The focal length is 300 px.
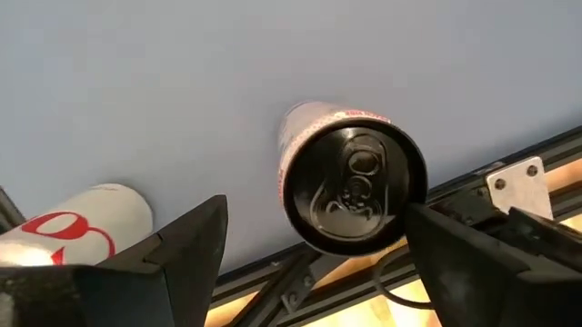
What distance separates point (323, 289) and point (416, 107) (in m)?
0.18

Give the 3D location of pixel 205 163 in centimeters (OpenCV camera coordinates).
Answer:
(-7.5, -0.2, 25.1)

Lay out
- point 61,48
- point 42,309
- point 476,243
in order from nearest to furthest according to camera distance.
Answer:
1. point 42,309
2. point 476,243
3. point 61,48

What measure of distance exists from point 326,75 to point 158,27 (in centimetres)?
13.5

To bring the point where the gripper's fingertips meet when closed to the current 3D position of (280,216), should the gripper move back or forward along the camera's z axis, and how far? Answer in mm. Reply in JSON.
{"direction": "forward", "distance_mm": 156}

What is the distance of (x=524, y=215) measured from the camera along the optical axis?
169 mm

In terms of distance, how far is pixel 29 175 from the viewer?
244 millimetres

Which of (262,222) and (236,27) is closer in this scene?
(236,27)

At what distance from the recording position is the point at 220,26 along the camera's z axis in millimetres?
227

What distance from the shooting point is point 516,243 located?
15.3 cm

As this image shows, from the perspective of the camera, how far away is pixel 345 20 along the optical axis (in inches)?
9.13

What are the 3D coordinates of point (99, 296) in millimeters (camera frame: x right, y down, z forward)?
(-29, 19, 43)

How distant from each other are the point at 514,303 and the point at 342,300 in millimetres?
217

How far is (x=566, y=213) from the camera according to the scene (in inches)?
10.01

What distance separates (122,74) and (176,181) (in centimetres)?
9.5

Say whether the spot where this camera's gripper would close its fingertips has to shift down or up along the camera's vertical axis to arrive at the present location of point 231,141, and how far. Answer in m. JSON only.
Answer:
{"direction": "up", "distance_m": 0.039}

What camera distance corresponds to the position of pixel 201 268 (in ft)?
0.27

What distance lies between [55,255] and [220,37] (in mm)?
181

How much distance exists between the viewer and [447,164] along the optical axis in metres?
0.26

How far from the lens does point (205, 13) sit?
22.4 cm

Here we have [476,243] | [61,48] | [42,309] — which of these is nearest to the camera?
[42,309]

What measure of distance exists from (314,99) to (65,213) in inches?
7.68

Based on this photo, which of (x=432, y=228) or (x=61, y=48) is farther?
(x=61, y=48)

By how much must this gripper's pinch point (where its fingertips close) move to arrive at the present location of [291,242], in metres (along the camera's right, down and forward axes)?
(-0.013, 0.053, 0.162)

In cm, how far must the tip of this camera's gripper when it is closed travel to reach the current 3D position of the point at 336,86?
16.0

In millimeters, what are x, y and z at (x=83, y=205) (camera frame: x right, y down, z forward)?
(-150, 29, 206)

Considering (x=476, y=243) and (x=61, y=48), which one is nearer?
(x=476, y=243)
